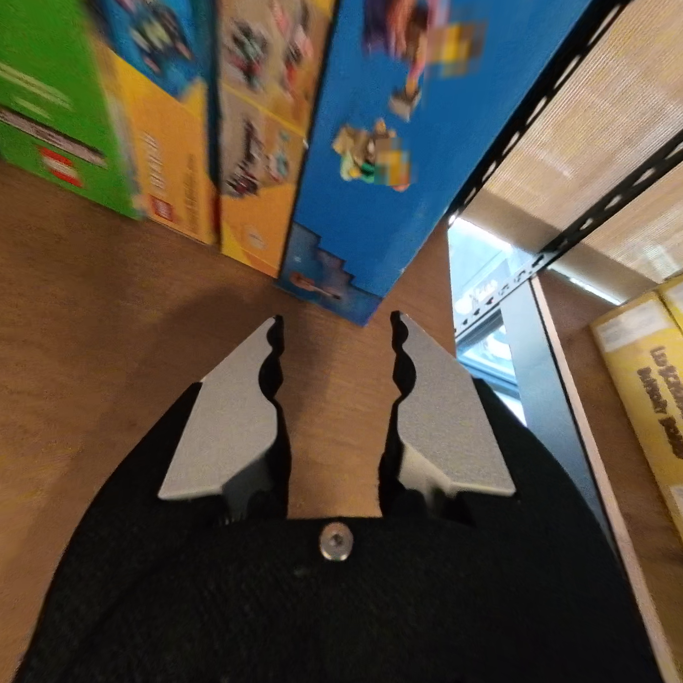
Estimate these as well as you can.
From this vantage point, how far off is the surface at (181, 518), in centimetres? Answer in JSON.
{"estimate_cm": 5.7}

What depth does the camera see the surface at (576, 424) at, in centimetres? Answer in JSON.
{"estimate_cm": 28.0}

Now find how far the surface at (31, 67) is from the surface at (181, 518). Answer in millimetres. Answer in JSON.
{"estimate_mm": 227}

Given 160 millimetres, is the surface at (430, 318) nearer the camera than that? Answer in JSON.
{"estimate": false}

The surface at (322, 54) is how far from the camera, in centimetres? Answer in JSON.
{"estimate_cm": 11.6}

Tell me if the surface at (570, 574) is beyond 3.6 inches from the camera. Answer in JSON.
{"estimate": false}

